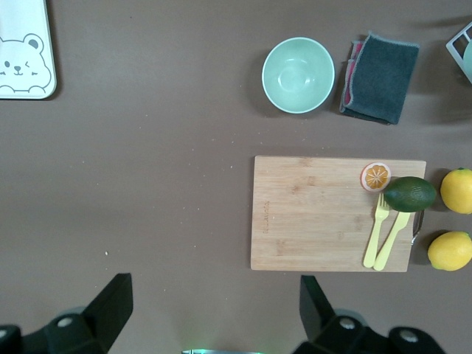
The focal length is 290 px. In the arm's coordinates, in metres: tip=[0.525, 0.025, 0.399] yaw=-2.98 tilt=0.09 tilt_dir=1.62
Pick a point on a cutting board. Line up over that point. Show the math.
Cutting board: at (313, 210)
Where the gripper would land: (232, 167)
Error right in the picture: about 0.160 m
Error up in the picture: about -0.086 m
Picture right, in the arm's axes = (cos(yaw), sin(yaw)) = (cos(-2.98), sin(-2.98)) = (-0.987, -0.161)
Picture up, in the arm's axes = (-sin(yaw), cos(yaw)) = (0.161, -0.987)
Move = error right * picture right + error up * picture up = 0.160 * (-0.987, -0.161) + (-0.086) * (0.161, -0.987) = (-0.172, 0.059) m
New position = tip + move = (0.525, 0.025) + (-0.172, 0.059) = (0.353, 0.084) m
Distance to move = sqrt((-0.172)^2 + 0.059^2) = 0.182 m
Lined up before moving (within 0.02 m)? 0.182 >= 0.02, so no
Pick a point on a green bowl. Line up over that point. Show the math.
Green bowl: at (299, 66)
Where the gripper would land: (232, 167)
Error right in the picture: about 0.121 m
Error up in the picture: about 0.183 m
Picture right, in the arm's axes = (cos(yaw), sin(yaw)) = (cos(-2.98), sin(-2.98)) = (-0.987, -0.161)
Picture up, in the arm's axes = (-sin(yaw), cos(yaw)) = (0.161, -0.987)
Move = error right * picture right + error up * picture up = 0.121 * (-0.987, -0.161) + 0.183 * (0.161, -0.987) = (-0.090, -0.200) m
New position = tip + move = (0.525, 0.025) + (-0.090, -0.200) = (0.435, -0.175) m
Distance to move = sqrt((-0.090)^2 + (-0.200)^2) = 0.219 m
Lined up before moving (within 0.02 m)? 0.219 >= 0.02, so no
